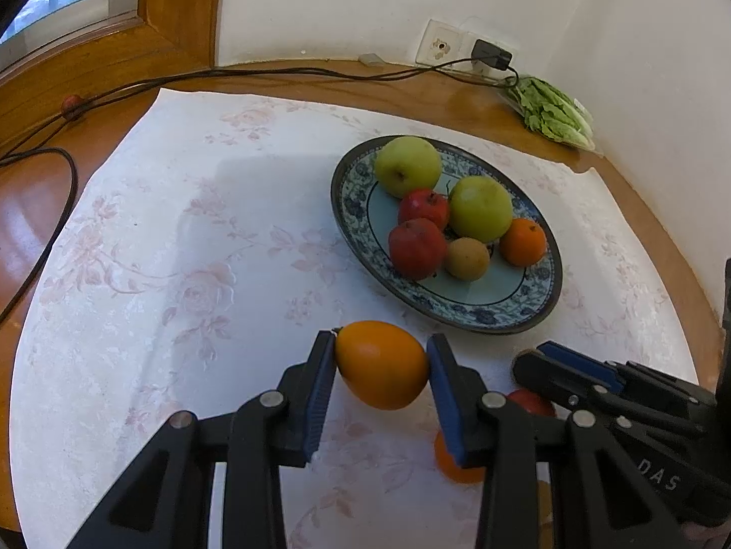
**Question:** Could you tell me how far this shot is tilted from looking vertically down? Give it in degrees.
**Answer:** 37°

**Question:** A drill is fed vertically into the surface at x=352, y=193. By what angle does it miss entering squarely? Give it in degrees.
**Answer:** 27°

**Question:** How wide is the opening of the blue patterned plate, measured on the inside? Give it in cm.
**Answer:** 16 cm

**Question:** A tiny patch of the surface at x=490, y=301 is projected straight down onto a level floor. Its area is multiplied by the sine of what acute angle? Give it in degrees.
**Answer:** 81°

